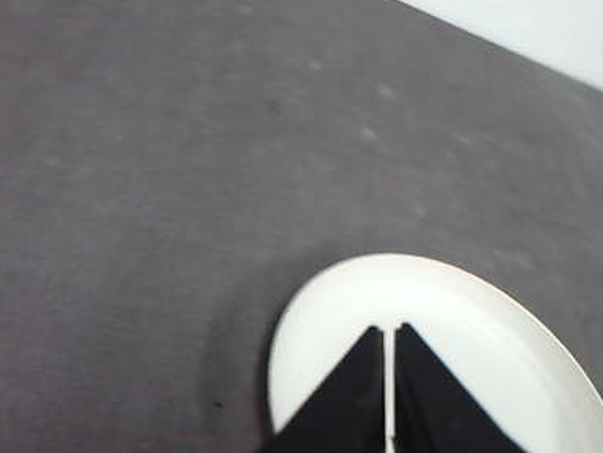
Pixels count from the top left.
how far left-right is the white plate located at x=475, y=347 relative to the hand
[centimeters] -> right: 4.9 centimetres
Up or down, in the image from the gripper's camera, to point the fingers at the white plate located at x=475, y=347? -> down
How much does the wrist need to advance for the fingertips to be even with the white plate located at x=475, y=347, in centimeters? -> 26.1 centimetres
